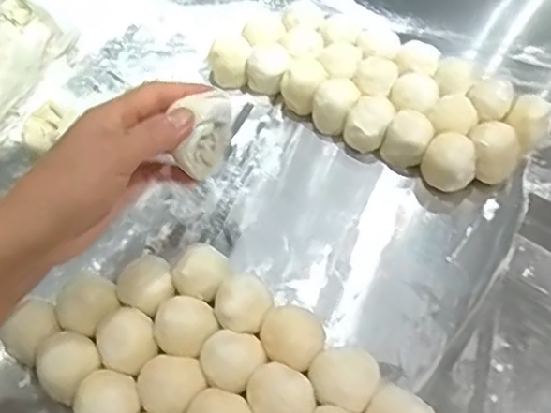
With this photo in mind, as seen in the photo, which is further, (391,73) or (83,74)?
(83,74)

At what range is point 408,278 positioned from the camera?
0.476 m

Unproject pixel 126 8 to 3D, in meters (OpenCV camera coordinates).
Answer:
(-0.164, -0.218, 0.657)

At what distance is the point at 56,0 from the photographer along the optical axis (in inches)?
24.39

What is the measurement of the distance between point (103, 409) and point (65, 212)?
5.08 inches

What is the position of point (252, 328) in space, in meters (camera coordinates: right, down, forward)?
(-0.016, 0.085, 0.421)

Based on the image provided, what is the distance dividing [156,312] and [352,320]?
5.71 inches

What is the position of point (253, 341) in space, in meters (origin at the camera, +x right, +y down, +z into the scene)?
(-0.015, 0.091, 0.407)

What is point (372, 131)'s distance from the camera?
52.2cm

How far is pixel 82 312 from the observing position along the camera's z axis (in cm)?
42.7

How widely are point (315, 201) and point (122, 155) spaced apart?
0.208 m

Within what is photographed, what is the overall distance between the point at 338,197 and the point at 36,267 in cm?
25.9

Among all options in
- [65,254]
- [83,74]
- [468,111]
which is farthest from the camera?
[83,74]

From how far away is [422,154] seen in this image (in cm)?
50.8

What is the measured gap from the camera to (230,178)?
531 millimetres

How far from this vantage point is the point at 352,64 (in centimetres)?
55.9

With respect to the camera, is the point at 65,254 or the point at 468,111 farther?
the point at 468,111

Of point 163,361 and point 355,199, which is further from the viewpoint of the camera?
point 355,199

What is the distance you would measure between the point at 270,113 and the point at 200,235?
0.146 metres

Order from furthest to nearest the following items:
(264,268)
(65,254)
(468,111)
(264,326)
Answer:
(468,111)
(264,268)
(264,326)
(65,254)

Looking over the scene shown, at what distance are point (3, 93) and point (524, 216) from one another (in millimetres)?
484

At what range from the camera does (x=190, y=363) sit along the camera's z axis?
0.404 m

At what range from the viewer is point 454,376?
43.8 centimetres
